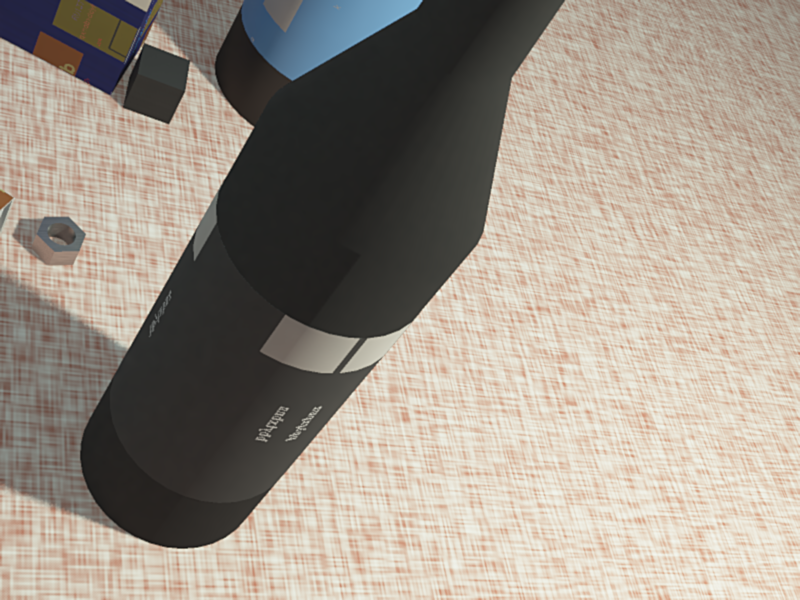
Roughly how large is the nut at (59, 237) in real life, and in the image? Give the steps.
Actual size ≈ 2.4 cm
Opposite edges: (48, 265), (68, 217)
Apparent size = √((68 - 48)² + (265 - 217)²) = 52 px
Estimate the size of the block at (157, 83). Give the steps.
Actual size ≈ 3.4 cm
Opposite edges: (145, 115), (169, 52)
Apparent size = √((169 - 145)² + (115 - 52)²) = 67 px
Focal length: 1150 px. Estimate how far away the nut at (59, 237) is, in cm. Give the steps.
Depth = focal length · actual size / apparent size = 1150 · 2.4 / 52 = 53.1 cm
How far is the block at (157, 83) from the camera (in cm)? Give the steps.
Depth = focal length · actual size / apparent size = 1150 · 3.4 / 67 = 58.4 cm
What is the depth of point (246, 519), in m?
0.473
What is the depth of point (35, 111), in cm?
55.0
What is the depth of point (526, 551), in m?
0.535
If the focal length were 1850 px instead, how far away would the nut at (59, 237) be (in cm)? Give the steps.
Depth = focal length · actual size / apparent size = 1850 · 2.4 / 52 = 85.4 cm
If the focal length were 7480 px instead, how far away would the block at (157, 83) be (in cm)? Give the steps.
Depth = focal length · actual size / apparent size = 7480 · 3.4 / 67 = 379.6 cm
